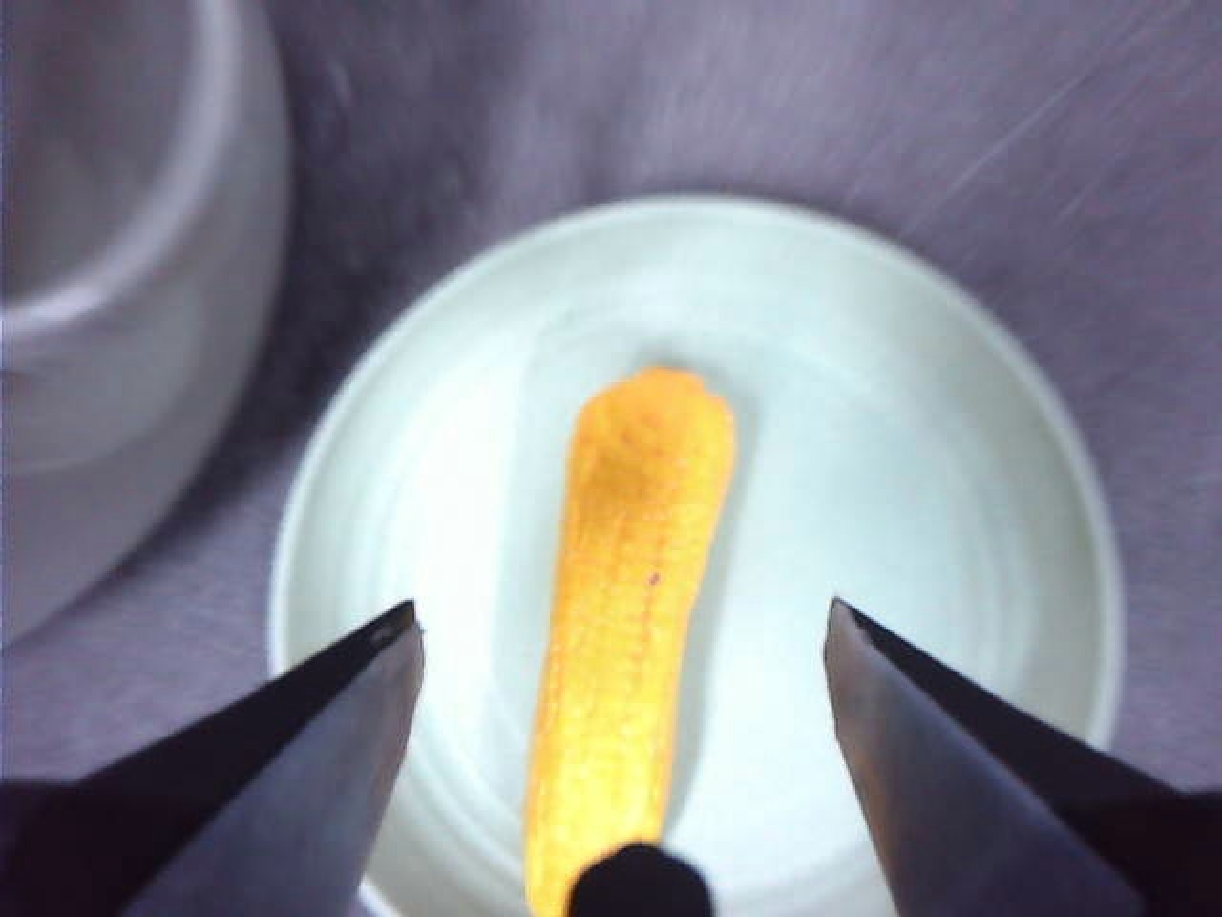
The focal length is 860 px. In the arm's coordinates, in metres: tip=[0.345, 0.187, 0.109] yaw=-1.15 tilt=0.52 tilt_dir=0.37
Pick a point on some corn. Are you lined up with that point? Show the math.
Corn: at (631, 612)
Spot straight below the gripper: (616, 611)
Gap right in the picture ≈ 0.003 m
Gap up in the picture ≈ 0.000 m
Picture right, in the arm's axes = (cos(yaw), sin(yaw)) = (cos(-1.15), sin(-1.15)) = (0.408, -0.913)
Picture up, in the arm's axes = (-sin(yaw), cos(yaw)) = (0.913, 0.408)
Move = gap right * picture right + gap up * picture up = 0.003 * (0.408, -0.913) + 0.000 * (0.913, 0.408) = (0.001, -0.003) m
Goal = tip + move = (0.345, 0.187) + (0.001, -0.003) = (0.346, 0.184) m
Length of the move = sqrt(0.001^2 + (-0.003)^2) = 0.003 m
Lined up (within 0.02 m)? 0.003 < 0.02, so yes
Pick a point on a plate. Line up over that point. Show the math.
Plate: at (917, 423)
Spot straight below the gripper: (616, 611)
Gap right in the picture ≈ 0.080 m
Gap up in the picture ≈ 0.050 m
Picture right, in the arm's axes = (cos(yaw), sin(yaw)) = (cos(-1.15), sin(-1.15)) = (0.408, -0.913)
Picture up, in the arm's axes = (-sin(yaw), cos(yaw)) = (0.913, 0.408)
Move = gap right * picture right + gap up * picture up = 0.080 * (0.408, -0.913) + 0.050 * (0.913, 0.408) = (0.078, -0.053) m
Goal = tip + move = (0.345, 0.187) + (0.078, -0.053) = (0.423, 0.134) m
Length of the move = sqrt(0.078^2 + (-0.053)^2) = 0.094 m
Lined up already (within 0.02 m)? 0.094 >= 0.02, so no
